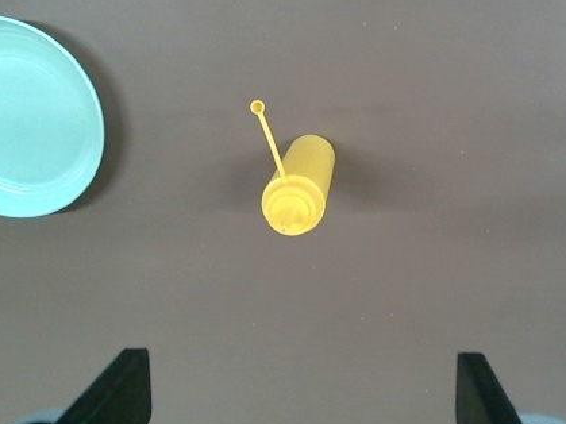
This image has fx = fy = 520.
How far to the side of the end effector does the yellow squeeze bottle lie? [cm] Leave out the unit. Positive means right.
-2
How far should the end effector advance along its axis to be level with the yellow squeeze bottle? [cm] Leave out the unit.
22
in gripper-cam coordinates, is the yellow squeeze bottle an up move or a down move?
up
